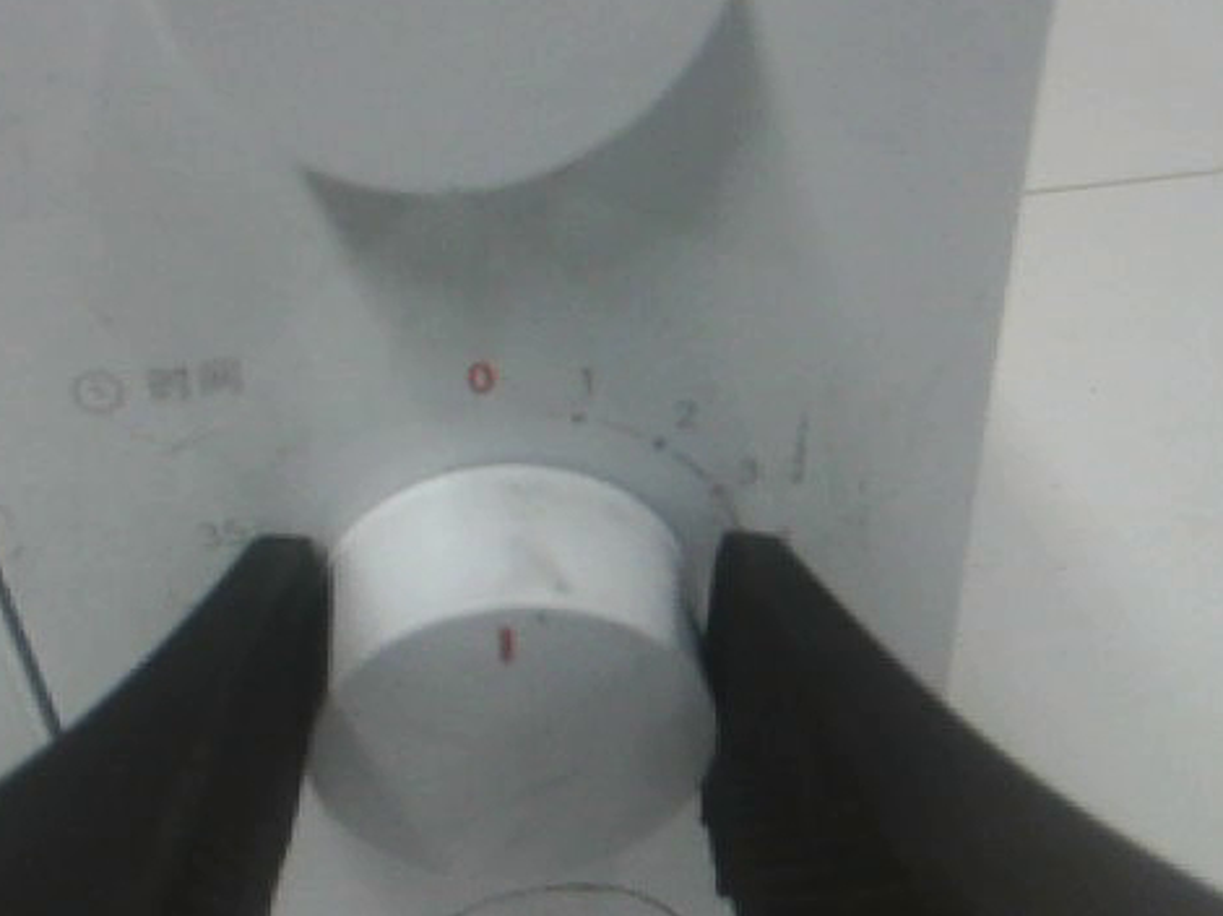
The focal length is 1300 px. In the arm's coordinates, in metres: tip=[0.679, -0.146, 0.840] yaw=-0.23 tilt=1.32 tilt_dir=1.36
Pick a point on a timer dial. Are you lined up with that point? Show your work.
Timer dial: pixel (500, 568)
Where the gripper would land if lowered straight down: (505, 627)
Error right in the image ≈ 0.000 m
Error up in the image ≈ -0.005 m (measured in the arm's xy plane; from this camera angle, the point appears above the landing spot)
Image right, in the arm's axes = (cos(yaw), sin(yaw)) = (cos(-0.23), sin(-0.23)) = (0.974, -0.228)
Image up, in the arm's axes = (-sin(yaw), cos(yaw)) = (0.228, 0.974)
Move = error right × image right + error up × image up = 0.000 × (0.974, -0.228) + (-0.005) × (0.228, 0.974) = (-0.001, -0.005) m
New position = tip + move = (0.679, -0.146) + (-0.001, -0.005) = (0.678, -0.151) m
Length of the move = √((-0.001)² + (-0.005)²) = 0.005 m
Lined up (within 0.02 m)? 0.005 < 0.02, so yes
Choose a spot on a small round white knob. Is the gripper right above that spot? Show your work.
Small round white knob: pixel (500, 664)
Where the gripper would land if lowered straight down: (505, 627)
Error right in the image ≈ -0.001 m
Error up in the image ≈ -0.010 m
Image right, in the arm's axes = (cos(yaw), sin(yaw)) = (cos(-0.23), sin(-0.23)) = (0.974, -0.228)
Image up, in the arm's axes = (-sin(yaw), cos(yaw)) = (0.228, 0.974)
Move = error right × image right + error up × image up = -0.001 × (0.974, -0.228) + (-0.010) × (0.228, 0.974) = (-0.003, -0.010) m
New position = tip + move = (0.679, -0.146) + (-0.003, -0.010) = (0.676, -0.156) m
Length of the move = √((-0.003)² + (-0.010)²) = 0.010 m
Lined up (within 0.02 m)? 0.010 < 0.02, so yes
